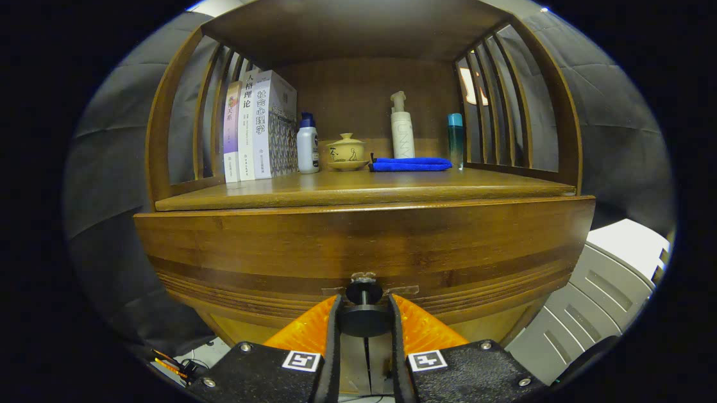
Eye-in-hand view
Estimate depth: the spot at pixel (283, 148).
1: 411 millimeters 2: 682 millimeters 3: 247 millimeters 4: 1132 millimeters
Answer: 1
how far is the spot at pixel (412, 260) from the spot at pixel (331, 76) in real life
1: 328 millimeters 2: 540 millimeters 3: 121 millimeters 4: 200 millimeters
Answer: 2
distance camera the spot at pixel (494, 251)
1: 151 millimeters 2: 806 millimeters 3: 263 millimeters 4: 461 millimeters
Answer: 1
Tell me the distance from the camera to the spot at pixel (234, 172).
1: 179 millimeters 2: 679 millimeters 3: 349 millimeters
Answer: 3
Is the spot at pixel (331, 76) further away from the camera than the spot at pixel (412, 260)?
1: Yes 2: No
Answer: 1
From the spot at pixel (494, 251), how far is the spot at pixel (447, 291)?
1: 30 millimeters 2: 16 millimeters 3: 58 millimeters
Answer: 3
